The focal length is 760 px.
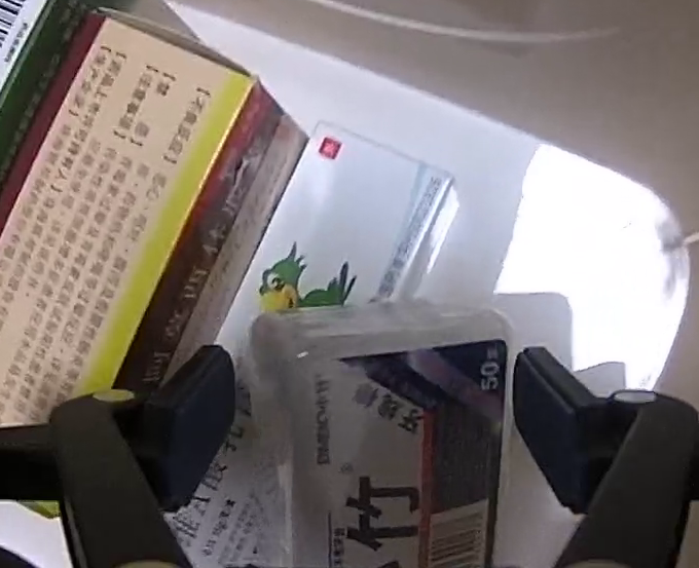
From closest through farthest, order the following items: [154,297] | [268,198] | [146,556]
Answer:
[146,556]
[154,297]
[268,198]

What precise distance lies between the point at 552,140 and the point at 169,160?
0.372 feet

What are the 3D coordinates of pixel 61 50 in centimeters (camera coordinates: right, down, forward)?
(-6.4, -4.9, 15.3)

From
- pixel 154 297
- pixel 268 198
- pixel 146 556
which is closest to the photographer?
pixel 146 556

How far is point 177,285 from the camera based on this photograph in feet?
0.51

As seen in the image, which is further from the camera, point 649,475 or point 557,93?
point 557,93

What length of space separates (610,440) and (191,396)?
0.197 feet

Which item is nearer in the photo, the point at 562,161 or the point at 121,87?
the point at 121,87

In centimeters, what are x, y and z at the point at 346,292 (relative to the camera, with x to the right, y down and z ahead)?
(-0.1, 0.2, 19.8)

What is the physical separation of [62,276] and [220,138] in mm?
44

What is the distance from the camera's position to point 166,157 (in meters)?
0.15

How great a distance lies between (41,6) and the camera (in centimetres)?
14.4

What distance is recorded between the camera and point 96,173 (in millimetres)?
150

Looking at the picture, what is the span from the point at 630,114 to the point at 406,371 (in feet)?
0.32

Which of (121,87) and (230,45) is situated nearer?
(121,87)

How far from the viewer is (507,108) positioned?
208 millimetres

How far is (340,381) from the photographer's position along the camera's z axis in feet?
0.43

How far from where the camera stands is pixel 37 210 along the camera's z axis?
0.15 meters

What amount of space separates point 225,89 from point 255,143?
18 millimetres

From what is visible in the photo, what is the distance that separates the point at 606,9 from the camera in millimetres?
146

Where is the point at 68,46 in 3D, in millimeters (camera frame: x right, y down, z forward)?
(-62, -50, 154)

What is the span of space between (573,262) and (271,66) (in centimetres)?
10.5

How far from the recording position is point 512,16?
16.7 cm
